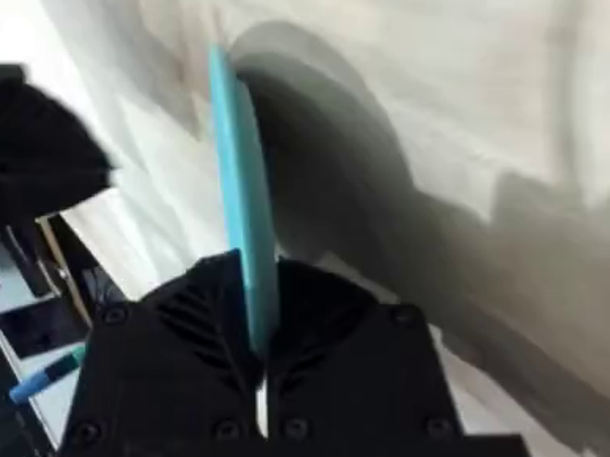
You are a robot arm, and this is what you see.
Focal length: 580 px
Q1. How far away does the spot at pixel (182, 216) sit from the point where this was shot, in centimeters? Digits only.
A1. 34.0

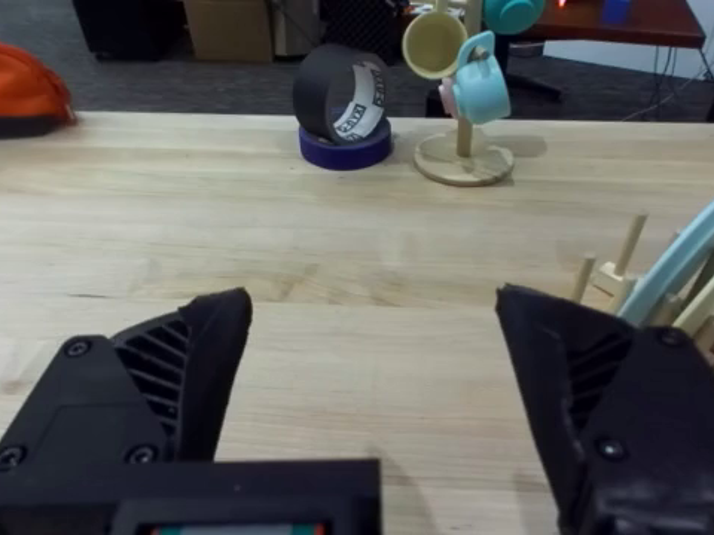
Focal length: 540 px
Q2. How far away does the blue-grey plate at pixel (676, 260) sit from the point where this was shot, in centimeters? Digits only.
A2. 28.2

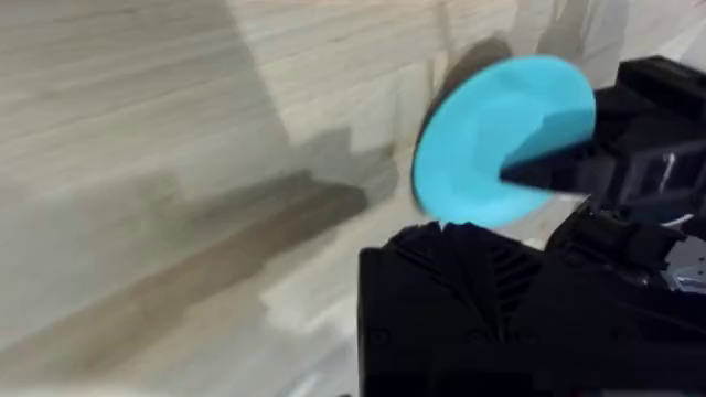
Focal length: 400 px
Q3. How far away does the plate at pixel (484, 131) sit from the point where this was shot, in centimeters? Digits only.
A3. 24.0

